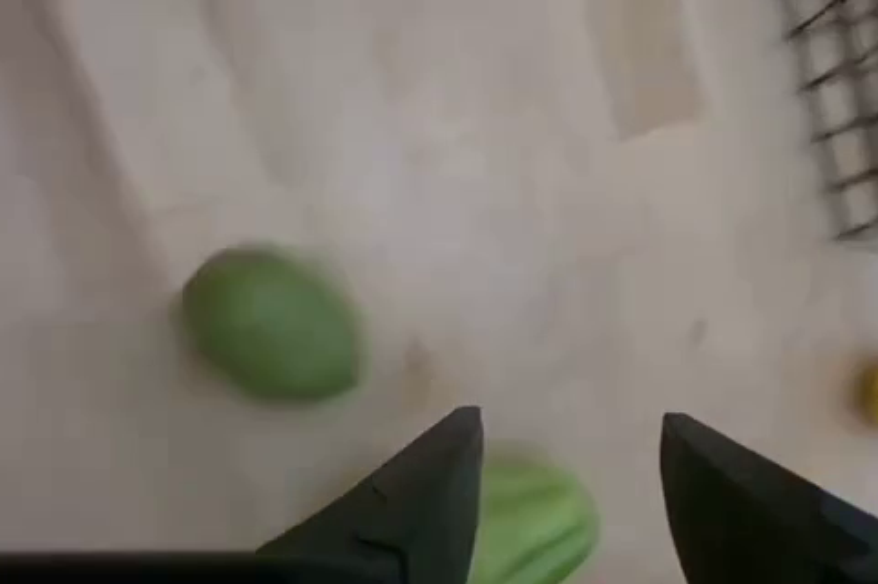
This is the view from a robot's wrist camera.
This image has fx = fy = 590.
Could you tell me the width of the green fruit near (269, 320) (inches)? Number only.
1.6
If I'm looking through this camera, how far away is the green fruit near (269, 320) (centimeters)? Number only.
17.7
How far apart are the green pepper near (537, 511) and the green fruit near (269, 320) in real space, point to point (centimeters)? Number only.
11.0
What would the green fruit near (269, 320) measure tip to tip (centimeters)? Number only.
5.8
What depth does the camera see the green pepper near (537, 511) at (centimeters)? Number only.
20.9
